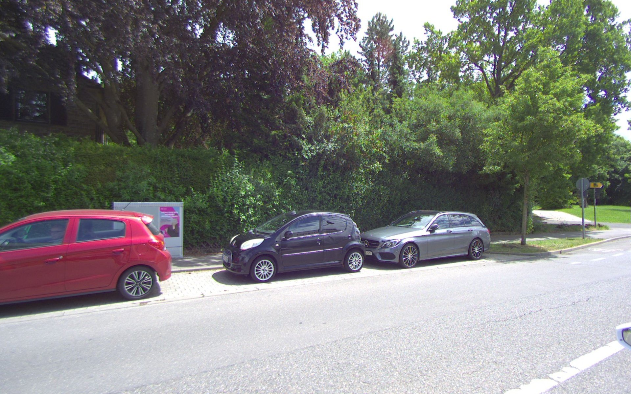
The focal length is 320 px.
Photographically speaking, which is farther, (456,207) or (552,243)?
(456,207)

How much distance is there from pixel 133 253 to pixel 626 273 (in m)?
10.1

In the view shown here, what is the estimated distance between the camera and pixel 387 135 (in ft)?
46.9

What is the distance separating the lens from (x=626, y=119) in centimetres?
4687

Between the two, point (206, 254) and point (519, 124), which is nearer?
point (206, 254)

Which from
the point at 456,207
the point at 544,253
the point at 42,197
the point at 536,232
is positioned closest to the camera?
the point at 42,197

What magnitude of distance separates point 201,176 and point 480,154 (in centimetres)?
1139

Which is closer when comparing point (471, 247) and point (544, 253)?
point (471, 247)

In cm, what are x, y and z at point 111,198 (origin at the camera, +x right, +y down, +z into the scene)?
(-566, -4, 890)

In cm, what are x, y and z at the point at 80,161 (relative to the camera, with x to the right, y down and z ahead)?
(-655, -101, 893)

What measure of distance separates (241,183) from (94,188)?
4056 millimetres

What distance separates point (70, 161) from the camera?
8566 mm

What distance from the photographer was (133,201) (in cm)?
868

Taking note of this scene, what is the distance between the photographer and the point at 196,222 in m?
10.0

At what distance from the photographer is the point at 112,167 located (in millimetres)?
9214

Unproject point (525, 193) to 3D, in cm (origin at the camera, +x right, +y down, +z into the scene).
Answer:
(813, -22, 1272)

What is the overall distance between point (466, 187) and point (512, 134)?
4.29 metres

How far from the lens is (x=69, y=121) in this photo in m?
15.6

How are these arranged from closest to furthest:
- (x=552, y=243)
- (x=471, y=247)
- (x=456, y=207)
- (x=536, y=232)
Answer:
(x=471, y=247) < (x=552, y=243) < (x=456, y=207) < (x=536, y=232)

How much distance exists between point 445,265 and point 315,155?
5874 mm

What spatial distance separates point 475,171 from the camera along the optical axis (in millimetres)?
14728

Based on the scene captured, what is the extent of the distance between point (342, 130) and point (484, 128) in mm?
5256

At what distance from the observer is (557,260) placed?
30.4 feet
